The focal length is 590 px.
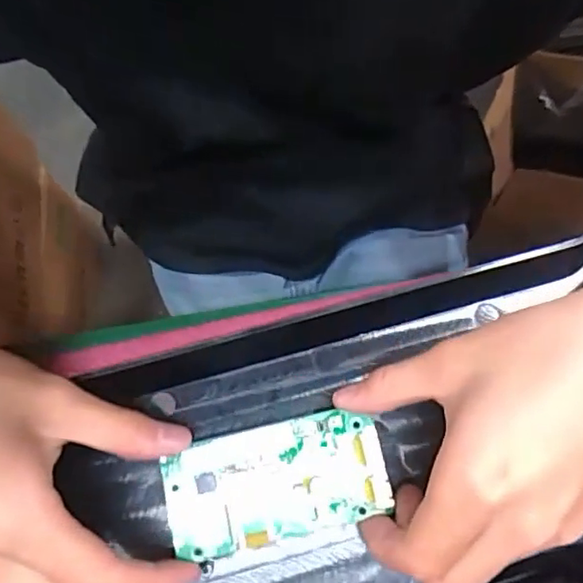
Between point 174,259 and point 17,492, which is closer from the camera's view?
point 17,492

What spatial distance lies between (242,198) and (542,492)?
308 mm

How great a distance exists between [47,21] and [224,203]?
7.00 inches

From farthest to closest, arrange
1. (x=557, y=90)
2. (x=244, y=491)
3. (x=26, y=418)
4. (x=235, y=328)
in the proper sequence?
(x=557, y=90)
(x=235, y=328)
(x=244, y=491)
(x=26, y=418)

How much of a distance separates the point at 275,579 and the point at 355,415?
81 mm

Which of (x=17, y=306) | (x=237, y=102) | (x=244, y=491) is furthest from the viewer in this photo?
(x=17, y=306)

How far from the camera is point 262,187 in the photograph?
436 millimetres

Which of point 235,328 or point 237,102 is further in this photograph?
point 237,102

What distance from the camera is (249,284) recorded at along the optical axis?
1.573 feet

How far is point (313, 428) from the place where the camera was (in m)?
0.261

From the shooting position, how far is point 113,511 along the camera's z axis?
0.272 meters

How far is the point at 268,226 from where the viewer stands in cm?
46.3

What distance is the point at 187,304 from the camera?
0.503 m

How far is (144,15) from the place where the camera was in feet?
1.031

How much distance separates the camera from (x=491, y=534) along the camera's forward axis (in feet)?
0.645

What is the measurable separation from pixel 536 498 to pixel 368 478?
0.260 feet

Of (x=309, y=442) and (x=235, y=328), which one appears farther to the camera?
(x=235, y=328)

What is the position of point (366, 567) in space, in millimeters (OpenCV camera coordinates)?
(33, 122, 261)

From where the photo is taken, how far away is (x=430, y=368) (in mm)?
233

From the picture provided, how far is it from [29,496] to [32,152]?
76.0cm

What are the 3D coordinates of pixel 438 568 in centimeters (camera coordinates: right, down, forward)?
(5.2, 9.8, 20.9)

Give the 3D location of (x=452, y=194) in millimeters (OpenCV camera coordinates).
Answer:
(137, -82, 502)

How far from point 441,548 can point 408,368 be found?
0.068 metres
